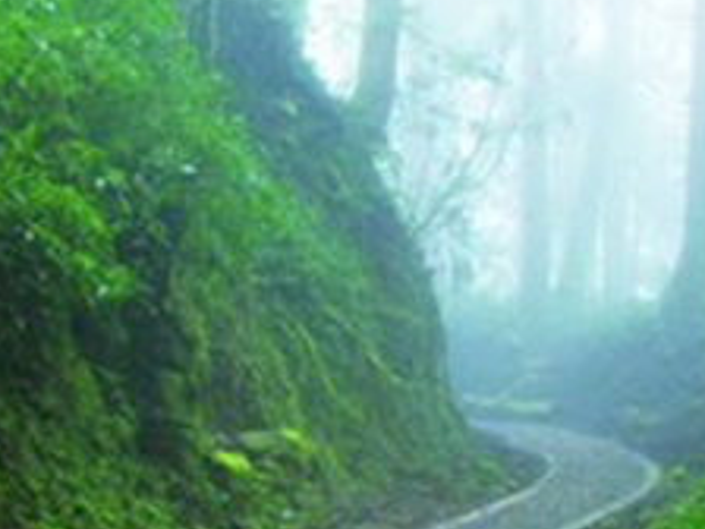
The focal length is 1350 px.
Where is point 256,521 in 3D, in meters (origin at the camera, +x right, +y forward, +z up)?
(-0.90, 12.43, -2.37)

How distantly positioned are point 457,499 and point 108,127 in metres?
7.03

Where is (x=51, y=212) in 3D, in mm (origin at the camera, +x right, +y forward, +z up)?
(-2305, 10222, 397)

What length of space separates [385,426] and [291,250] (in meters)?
2.81

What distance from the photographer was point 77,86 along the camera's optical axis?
11.4 metres

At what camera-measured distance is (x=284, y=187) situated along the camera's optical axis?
20.5 metres

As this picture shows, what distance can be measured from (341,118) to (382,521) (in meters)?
10.5

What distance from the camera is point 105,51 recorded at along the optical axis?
12.0 m

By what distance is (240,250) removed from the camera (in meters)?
15.7

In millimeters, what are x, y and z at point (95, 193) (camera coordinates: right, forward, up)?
(-2303, 11985, 634)

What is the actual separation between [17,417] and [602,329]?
99.1 feet

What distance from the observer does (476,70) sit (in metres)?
29.7

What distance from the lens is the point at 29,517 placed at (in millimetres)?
9235

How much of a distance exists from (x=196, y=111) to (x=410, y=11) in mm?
11430

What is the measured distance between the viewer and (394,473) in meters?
17.4

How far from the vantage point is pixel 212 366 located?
14.5 meters

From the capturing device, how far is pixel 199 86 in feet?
45.2

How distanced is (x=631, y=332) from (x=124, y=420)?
24.8 meters
